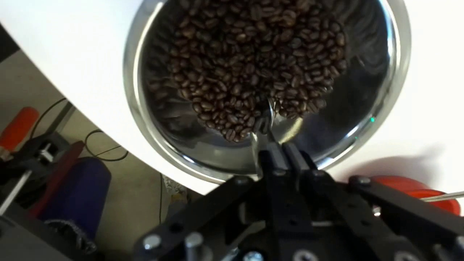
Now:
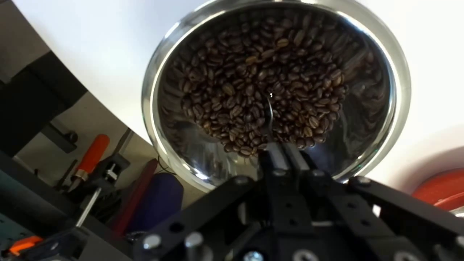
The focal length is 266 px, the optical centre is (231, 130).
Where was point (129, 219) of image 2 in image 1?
[42, 207]
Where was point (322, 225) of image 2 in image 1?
on the gripper
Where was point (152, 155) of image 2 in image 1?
[80, 136]
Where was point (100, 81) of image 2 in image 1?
[44, 45]
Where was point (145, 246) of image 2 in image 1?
on the gripper
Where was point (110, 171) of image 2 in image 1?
[44, 151]
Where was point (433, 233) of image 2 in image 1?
on the gripper
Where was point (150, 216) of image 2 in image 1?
[70, 204]
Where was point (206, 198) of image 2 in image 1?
on the gripper
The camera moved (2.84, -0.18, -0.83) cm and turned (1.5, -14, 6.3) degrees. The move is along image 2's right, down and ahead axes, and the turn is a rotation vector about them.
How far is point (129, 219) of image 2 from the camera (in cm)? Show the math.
In image 1: (42, 207)
Lens distortion: small
With the camera's turn undone = (42, 207) rotated by (-1.5, 14, -6.3) degrees = (134, 219)
Shift in x = 134 - 129 = 5 px, too small to triangulate
Depth ≈ 125.5 cm
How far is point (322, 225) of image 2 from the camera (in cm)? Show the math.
In image 1: it moves with the camera, so can't triangulate
Depth ≈ 9.7 cm
